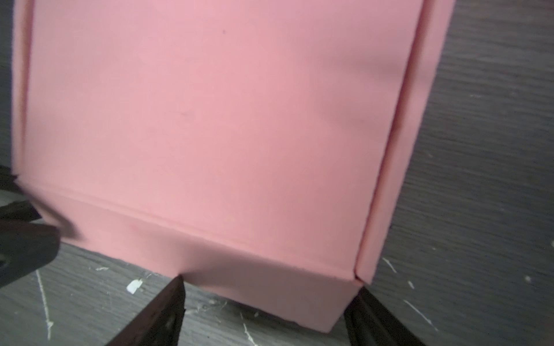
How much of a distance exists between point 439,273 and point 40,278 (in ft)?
0.81

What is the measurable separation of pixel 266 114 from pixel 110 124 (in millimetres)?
59

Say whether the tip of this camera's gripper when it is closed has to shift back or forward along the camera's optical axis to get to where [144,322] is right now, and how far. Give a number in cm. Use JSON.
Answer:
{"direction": "back", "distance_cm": 2.9}

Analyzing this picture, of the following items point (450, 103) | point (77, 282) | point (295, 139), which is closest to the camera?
point (295, 139)

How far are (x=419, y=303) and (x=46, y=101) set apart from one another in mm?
191

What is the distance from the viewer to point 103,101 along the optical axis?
7.3 centimetres

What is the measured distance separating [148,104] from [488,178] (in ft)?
0.52

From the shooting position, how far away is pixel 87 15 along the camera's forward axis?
0.246 ft

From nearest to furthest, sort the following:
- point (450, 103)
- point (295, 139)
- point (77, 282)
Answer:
point (295, 139), point (450, 103), point (77, 282)

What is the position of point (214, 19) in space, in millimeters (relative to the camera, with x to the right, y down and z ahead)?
(-17, -50, 66)

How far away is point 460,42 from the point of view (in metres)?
0.10

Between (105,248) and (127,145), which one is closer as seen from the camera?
(127,145)

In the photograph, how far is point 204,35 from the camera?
0.219ft

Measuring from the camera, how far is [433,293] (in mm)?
98

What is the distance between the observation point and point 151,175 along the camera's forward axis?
0.07 m

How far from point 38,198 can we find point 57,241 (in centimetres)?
1.9

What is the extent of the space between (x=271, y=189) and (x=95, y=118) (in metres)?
0.07

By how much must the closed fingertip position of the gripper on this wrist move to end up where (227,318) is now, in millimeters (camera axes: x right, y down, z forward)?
(-21, 28, 18)

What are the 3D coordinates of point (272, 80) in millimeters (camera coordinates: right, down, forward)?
(2, -29, 63)

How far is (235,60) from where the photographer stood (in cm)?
6.5

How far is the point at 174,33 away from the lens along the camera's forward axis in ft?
0.23

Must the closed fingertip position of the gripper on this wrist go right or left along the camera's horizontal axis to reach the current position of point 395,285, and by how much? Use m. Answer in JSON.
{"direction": "right", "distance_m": 0.069}

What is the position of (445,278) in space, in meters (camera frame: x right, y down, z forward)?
(0.091, 0.049, 0.098)

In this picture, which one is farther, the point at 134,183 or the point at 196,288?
the point at 196,288

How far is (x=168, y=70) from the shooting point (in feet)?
0.23

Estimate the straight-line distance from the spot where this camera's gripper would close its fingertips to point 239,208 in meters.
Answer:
0.05

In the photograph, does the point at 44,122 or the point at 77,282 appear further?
the point at 77,282
